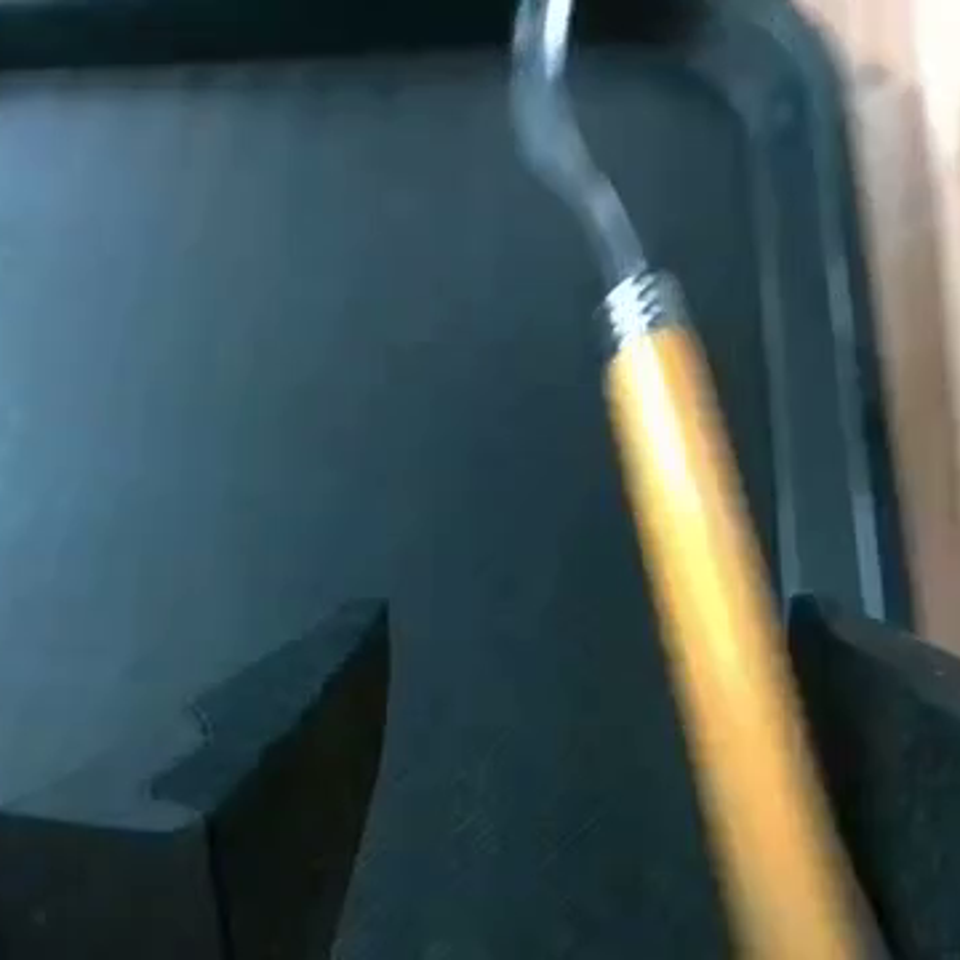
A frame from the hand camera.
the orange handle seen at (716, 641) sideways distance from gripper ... 11 mm right
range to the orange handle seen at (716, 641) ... 92 mm
